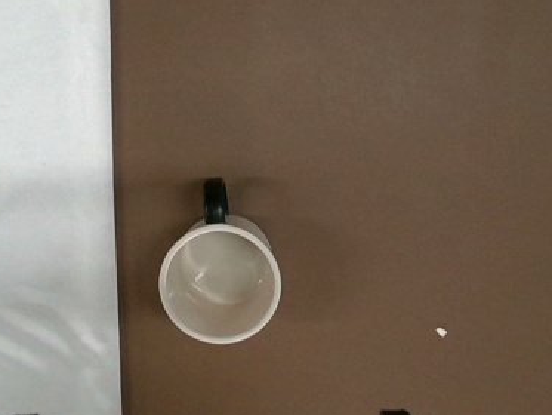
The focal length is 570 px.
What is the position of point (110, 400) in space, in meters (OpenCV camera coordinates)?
(-0.161, 0.188, 0.546)

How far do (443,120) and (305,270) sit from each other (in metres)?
0.18

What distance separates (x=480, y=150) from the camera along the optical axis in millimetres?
525

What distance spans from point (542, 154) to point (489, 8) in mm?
139

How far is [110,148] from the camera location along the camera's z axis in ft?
1.69

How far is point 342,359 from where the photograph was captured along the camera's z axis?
54.9 cm

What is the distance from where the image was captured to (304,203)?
0.53 meters

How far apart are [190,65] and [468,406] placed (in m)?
0.42

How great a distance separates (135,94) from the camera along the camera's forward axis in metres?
0.51

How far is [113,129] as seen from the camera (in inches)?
20.20

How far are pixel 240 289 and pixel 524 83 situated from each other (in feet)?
1.04

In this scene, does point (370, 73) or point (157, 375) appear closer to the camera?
point (370, 73)

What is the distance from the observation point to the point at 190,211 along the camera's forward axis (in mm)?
526

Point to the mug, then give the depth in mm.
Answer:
(221, 283), 534 mm

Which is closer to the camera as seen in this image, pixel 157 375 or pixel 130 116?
pixel 130 116

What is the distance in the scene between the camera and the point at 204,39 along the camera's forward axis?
1.657 ft

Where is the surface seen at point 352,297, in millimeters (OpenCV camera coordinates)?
(72, 84, 541)

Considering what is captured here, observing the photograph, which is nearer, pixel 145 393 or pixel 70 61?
pixel 70 61
